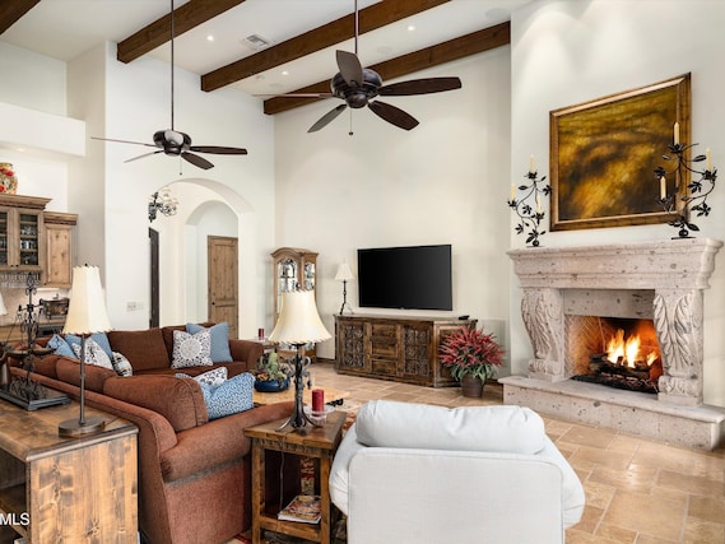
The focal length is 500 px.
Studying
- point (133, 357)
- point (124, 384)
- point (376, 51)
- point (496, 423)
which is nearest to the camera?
point (496, 423)

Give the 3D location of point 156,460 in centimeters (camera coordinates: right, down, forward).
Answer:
(-90, 82, 216)

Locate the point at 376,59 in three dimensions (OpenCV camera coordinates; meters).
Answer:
(0.18, -2.85, 6.74)

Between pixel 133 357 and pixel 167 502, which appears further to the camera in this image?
pixel 133 357

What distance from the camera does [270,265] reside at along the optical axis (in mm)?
8337

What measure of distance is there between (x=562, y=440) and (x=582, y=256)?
1.66m

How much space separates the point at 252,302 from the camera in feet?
26.8

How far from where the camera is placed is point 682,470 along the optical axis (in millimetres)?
3584

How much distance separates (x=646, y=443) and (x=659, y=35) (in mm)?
3526

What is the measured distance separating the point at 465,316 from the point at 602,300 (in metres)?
1.65

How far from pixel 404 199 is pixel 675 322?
366cm

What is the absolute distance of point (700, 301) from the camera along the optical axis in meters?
4.23

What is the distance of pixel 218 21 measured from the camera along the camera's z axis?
223 inches

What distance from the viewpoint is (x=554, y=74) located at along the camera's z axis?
17.0ft

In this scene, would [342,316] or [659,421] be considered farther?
[342,316]

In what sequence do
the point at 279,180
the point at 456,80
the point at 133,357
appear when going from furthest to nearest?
1. the point at 279,180
2. the point at 133,357
3. the point at 456,80

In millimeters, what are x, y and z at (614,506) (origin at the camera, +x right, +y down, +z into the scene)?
(1500, 1397, 3038)

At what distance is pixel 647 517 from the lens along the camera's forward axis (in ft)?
9.52

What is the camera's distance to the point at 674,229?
445cm

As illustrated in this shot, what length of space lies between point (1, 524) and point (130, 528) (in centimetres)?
71

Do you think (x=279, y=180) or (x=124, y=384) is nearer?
(x=124, y=384)

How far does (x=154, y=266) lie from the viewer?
962 centimetres

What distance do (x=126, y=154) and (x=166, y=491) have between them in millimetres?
5252
